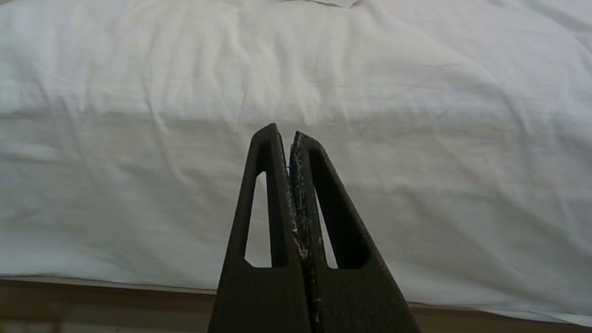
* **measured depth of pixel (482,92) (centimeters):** 32
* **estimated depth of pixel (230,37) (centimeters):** 35
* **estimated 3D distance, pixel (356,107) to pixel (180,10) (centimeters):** 19
